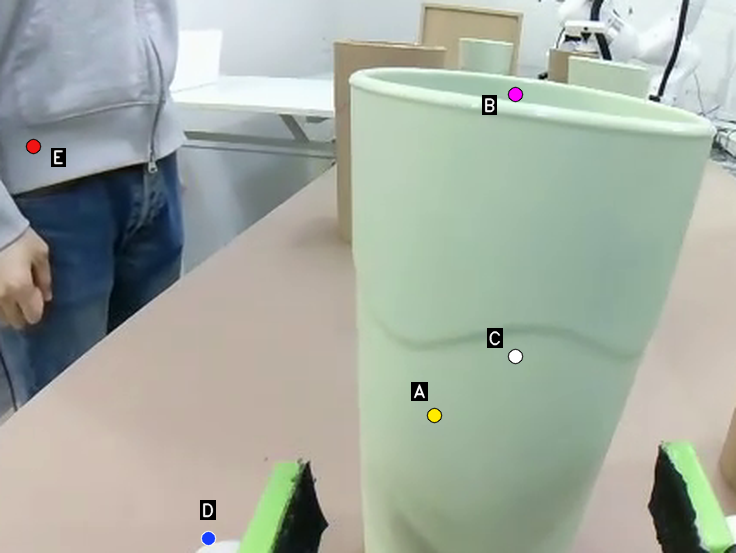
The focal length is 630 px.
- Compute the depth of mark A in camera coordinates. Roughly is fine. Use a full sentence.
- The camera sees mark A at a depth of 138 mm.
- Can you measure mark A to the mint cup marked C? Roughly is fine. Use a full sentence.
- Mark A and the mint cup marked C sit about 26 mm from each other.
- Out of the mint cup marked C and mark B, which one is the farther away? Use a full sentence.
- Of the mint cup marked C and mark B, the one farther from the camera is mark B.
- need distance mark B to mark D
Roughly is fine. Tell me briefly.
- Straight-line distance, mark B to mark D: 188 mm.
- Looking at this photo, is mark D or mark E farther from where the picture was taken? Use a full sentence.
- Of the two, mark D and mark E, the farther is mark E.
